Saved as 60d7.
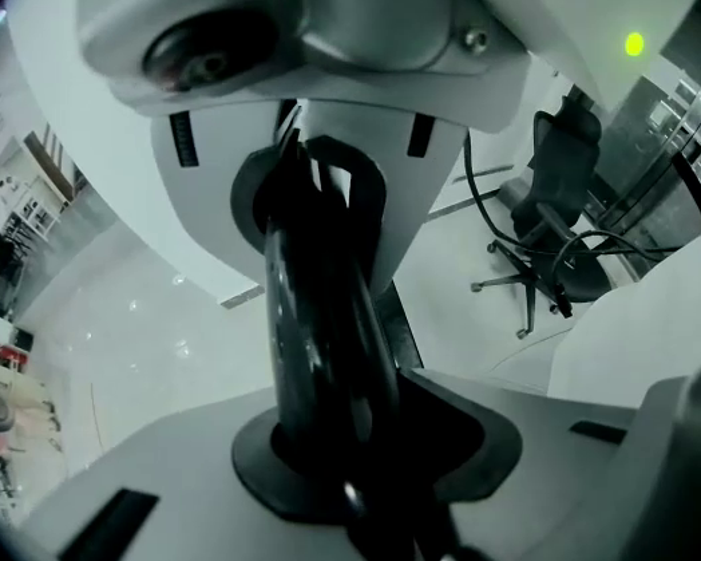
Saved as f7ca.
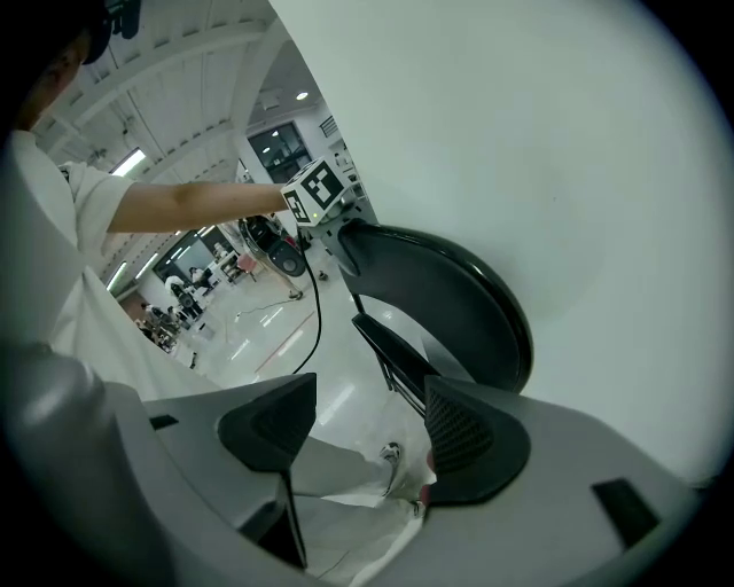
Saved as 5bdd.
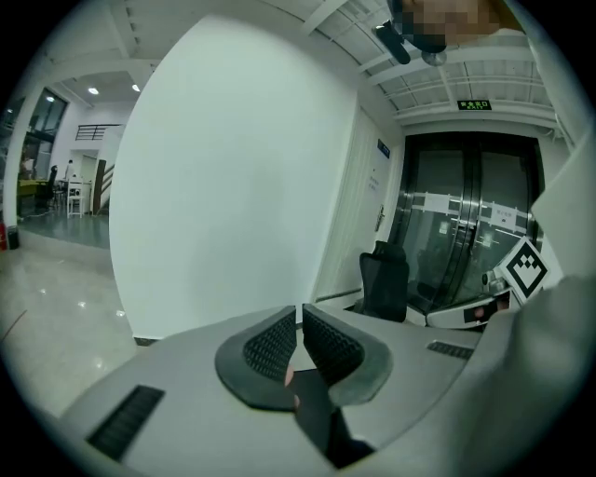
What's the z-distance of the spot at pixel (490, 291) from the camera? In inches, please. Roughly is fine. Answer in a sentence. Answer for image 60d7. The z-distance from the camera to the spot at pixel (490, 291) is 44 inches.
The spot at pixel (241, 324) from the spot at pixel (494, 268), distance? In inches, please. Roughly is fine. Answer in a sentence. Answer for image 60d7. In the real scene, the spot at pixel (241, 324) and the spot at pixel (494, 268) are separated by 64 inches, point to point.
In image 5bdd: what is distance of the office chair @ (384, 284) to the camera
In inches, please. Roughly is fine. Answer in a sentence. The photo places the office chair @ (384, 284) at a depth of 40 inches.
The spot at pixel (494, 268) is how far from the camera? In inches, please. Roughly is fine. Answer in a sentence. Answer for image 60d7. The range from the camera to the spot at pixel (494, 268) is 47 inches.
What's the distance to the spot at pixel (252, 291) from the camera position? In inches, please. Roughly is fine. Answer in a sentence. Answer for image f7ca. Relative to the camera, the spot at pixel (252, 291) sits at a depth of 122 inches.
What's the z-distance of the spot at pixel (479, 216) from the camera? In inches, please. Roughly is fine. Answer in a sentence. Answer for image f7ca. The range from the camera to the spot at pixel (479, 216) is 5 inches.
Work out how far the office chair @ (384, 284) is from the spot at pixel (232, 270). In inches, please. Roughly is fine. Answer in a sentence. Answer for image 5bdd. The office chair @ (384, 284) and the spot at pixel (232, 270) are 46 inches apart.
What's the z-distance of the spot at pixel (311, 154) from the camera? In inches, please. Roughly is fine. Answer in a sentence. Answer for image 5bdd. The range from the camera to the spot at pixel (311, 154) is 35 inches.
